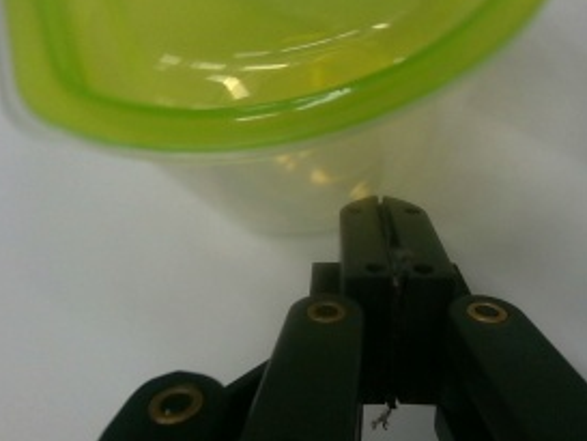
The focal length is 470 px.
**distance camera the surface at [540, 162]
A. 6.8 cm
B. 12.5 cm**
B. 12.5 cm

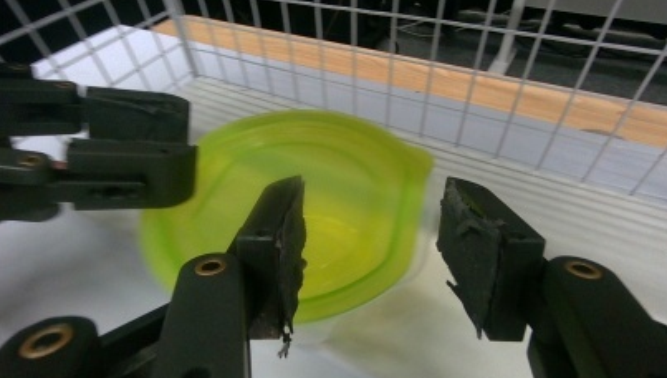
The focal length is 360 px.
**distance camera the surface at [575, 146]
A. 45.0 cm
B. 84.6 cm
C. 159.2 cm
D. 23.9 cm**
D. 23.9 cm

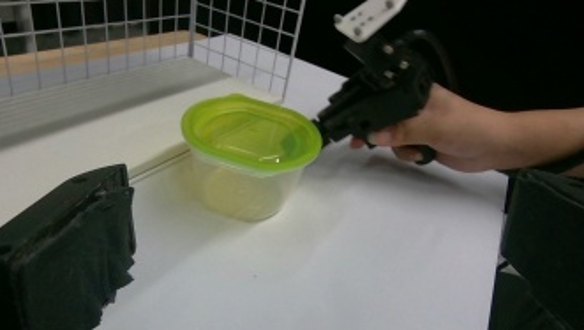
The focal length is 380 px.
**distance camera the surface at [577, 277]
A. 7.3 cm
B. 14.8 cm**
A. 7.3 cm

